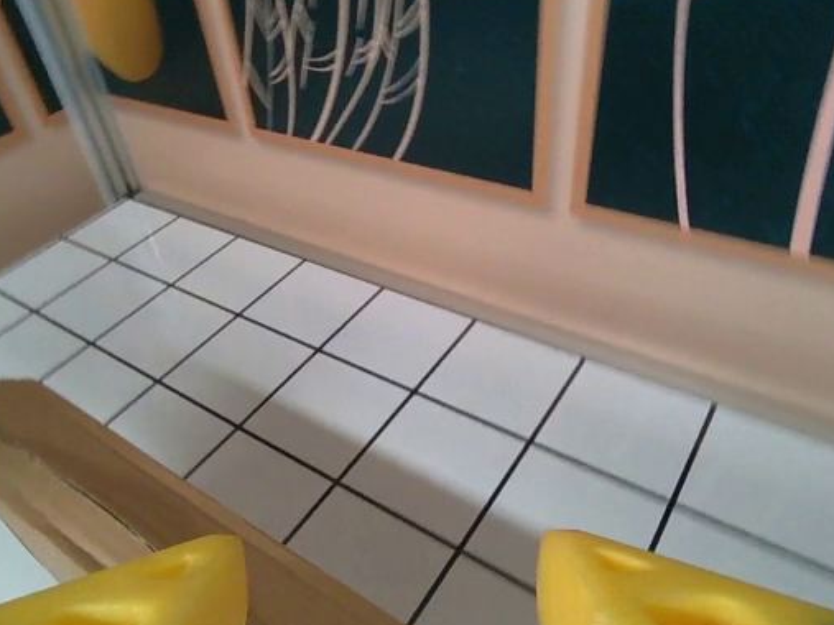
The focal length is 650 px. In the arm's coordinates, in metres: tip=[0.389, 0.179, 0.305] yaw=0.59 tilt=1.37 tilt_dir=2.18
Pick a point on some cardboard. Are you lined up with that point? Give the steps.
Cardboard: at (86, 500)
Spot straight below the gripper: below the picture
Gap right in the picture ≈ -0.125 m
Gap up in the picture ≈ 0.101 m
Picture right, in the arm's axes = (cos(yaw), sin(yaw)) = (cos(0.59), sin(0.59)) = (0.831, 0.556)
Picture up, in the arm's axes = (-sin(yaw), cos(yaw)) = (-0.556, 0.831)
Move = gap right × picture right + gap up × picture up = -0.125 × (0.831, 0.556) + 0.101 × (-0.556, 0.831) = (-0.160, 0.014) m
New position = tip + move = (0.389, 0.179) + (-0.160, 0.014) = (0.229, 0.193) m
Distance to move = √((-0.160)² + 0.014²) = 0.161 m
Lined up (within 0.02 m)? 0.161 ≥ 0.02, so no
